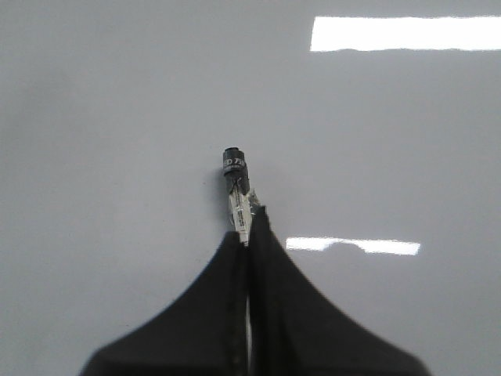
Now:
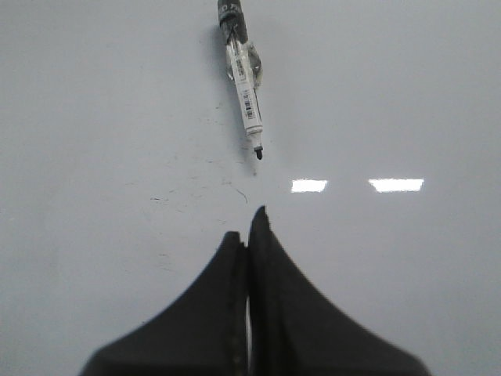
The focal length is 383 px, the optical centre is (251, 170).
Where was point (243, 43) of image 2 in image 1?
[245, 194]
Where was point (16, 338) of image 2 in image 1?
out of view
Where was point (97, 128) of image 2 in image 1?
[98, 265]
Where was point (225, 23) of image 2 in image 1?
[229, 175]
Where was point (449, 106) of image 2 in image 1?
[439, 258]
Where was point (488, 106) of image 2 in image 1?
[477, 260]
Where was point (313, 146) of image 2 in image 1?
hidden
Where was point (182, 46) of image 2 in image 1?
[186, 186]
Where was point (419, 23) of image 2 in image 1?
[410, 176]
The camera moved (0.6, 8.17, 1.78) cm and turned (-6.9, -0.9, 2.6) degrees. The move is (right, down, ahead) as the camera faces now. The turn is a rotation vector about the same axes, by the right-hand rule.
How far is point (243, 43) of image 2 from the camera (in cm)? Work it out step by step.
In image 1: (245, 194)
Lens distortion: small
Corrected for the turn = (245, 194) rotated by (6.9, 0.9, -2.6) degrees = (251, 148)
Disparity in y = 148 - 43 = 105 px
Pixels from centre = 148 - 170 = -22 px
Depth = (focal length * move down - pixels from centre * move ahead) / disparity = (383 * 8.17 - (-22) * 1.78) / 105 = (3129.11 - (-39.16)) / 105 = 3168.27 / 105 = 30.2 cm
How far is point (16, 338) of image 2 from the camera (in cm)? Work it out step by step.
In image 1: out of view, so can't triangulate
Depth by eye ≈ 31.1 cm
